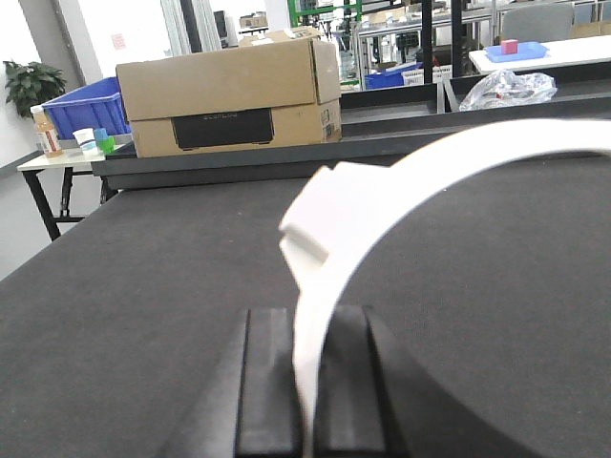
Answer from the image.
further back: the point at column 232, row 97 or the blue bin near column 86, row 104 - The blue bin near column 86, row 104.
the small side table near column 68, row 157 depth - 1.696m.
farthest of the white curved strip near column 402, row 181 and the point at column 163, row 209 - The point at column 163, row 209.
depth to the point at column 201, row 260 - 0.782m.
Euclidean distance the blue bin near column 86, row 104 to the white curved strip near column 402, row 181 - 1.851m.
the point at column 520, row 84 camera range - 1.527m.
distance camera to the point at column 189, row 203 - 1.024m.
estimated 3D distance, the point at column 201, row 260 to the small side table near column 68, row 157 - 1.169m.
